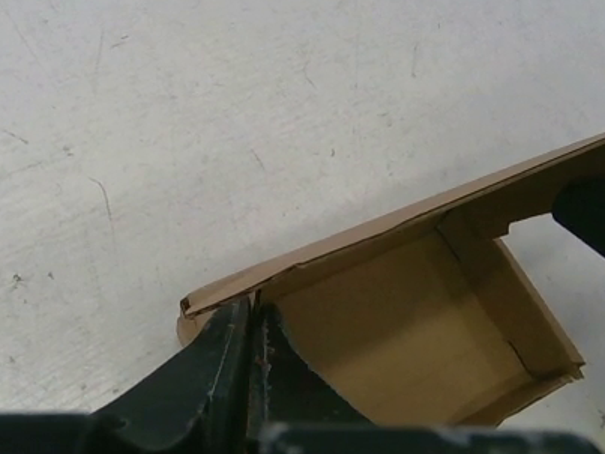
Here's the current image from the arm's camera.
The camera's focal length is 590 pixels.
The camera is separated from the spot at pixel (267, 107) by 27.1 cm.
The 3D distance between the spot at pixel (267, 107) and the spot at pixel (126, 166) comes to 7.1 cm.
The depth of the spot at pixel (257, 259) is 23.9 cm.
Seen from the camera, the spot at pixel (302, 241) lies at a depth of 24.8 cm.
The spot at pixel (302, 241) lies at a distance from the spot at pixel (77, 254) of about 9.0 cm.
